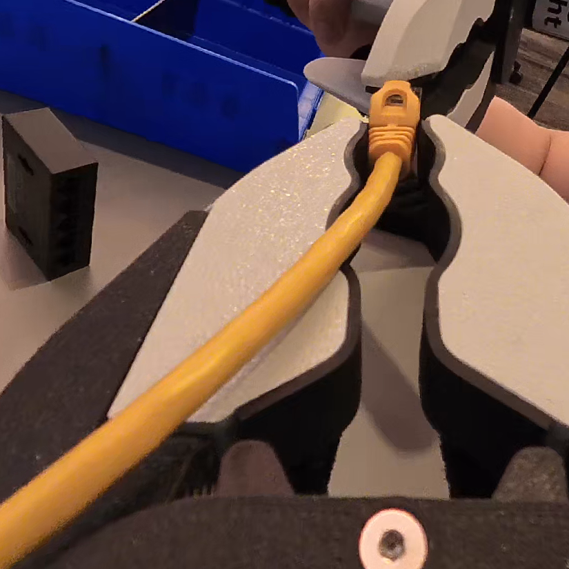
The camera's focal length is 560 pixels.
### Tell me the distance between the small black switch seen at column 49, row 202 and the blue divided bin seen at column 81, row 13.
~0.15 meters.

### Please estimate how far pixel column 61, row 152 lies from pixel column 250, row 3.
~0.32 meters.

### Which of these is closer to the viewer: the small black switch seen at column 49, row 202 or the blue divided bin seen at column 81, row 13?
The small black switch.

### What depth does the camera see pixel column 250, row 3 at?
~0.54 meters.

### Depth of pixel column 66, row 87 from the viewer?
~0.44 meters.

